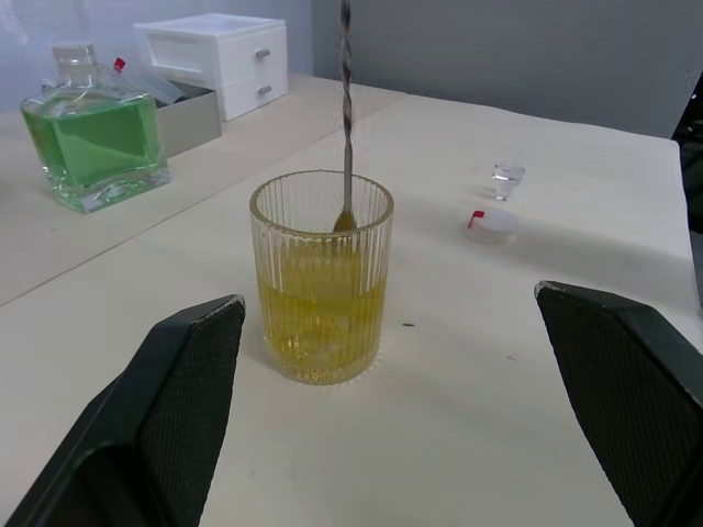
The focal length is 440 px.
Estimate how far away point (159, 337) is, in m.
0.073
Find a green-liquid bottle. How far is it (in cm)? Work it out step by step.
Location: (93, 142)
Endpoints: (35, 145), (152, 97)
Apparent span = √((152 − 35)² + (145 − 97)²) = 126 px
Physical span ≈ 10.6 cm
Depth = focal length × physical span ÷ apparent span = 440 × 10.6 ÷ 126 = 37.0 cm
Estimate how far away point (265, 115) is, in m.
0.618
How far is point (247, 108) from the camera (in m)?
0.606
